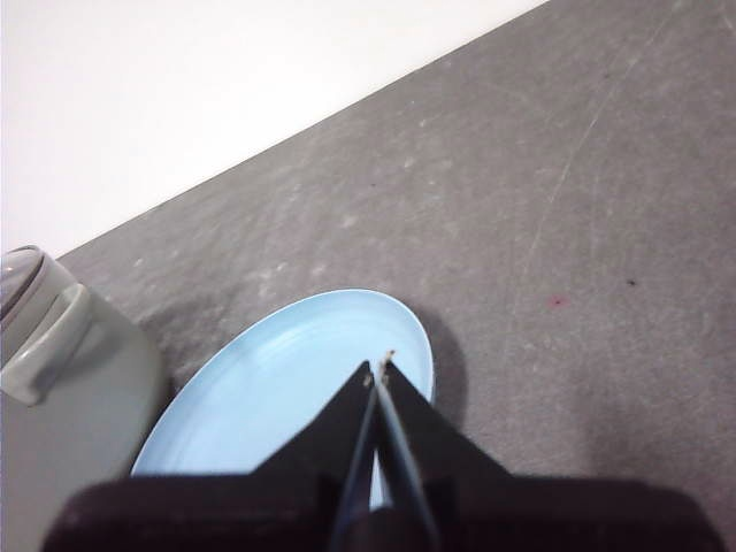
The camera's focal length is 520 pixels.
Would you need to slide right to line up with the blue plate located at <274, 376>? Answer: no
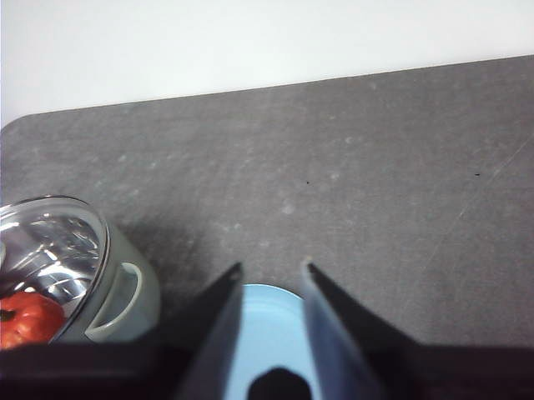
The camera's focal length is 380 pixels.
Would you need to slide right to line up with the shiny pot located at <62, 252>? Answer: no
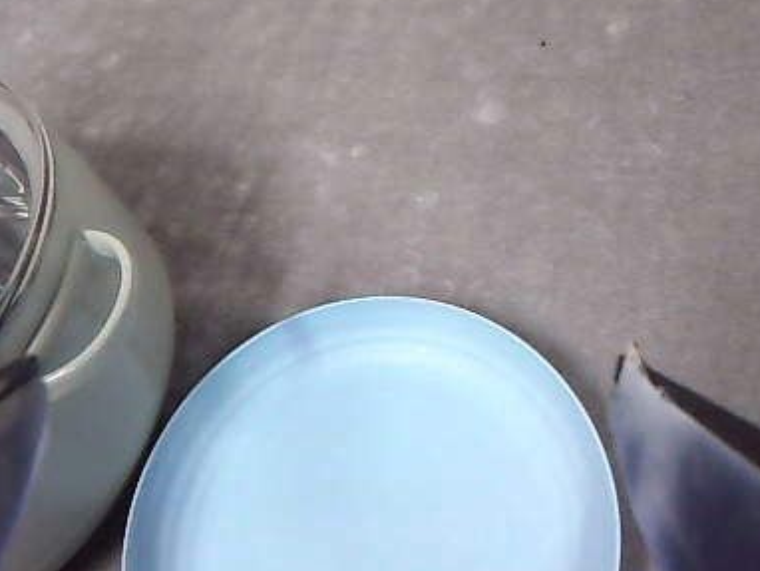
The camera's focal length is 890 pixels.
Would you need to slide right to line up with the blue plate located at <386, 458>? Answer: yes
